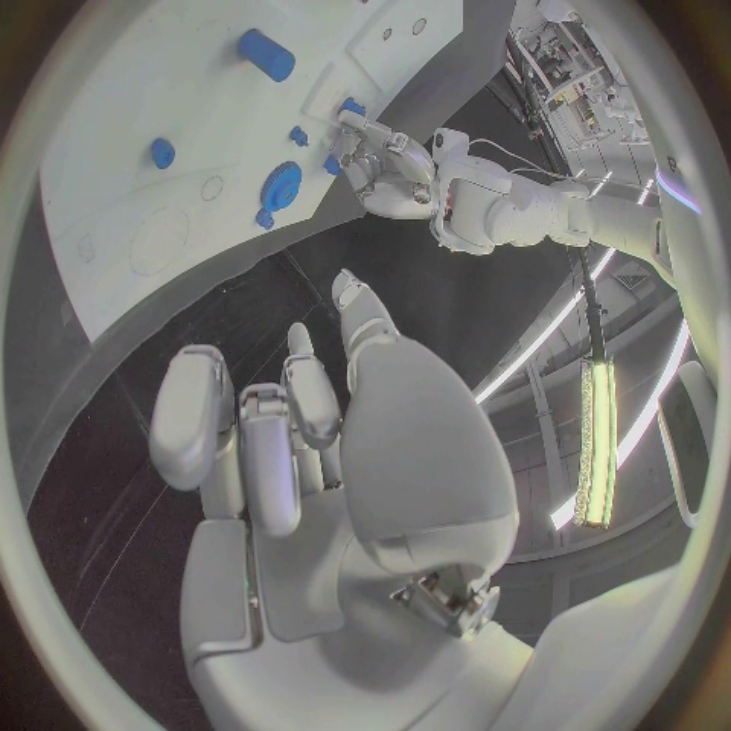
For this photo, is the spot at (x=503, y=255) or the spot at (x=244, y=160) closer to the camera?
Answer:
the spot at (x=244, y=160)
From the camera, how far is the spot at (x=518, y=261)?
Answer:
85.4 centimeters
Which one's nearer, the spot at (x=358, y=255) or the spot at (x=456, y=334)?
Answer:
the spot at (x=358, y=255)
